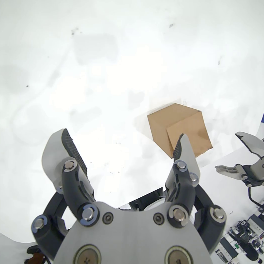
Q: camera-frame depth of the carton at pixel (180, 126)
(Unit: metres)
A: 0.220
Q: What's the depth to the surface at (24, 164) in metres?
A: 0.238
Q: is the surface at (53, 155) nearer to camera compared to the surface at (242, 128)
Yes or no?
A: Yes
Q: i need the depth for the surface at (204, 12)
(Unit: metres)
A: 0.228
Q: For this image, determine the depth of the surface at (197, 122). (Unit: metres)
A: 0.228
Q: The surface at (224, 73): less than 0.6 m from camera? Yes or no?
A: Yes
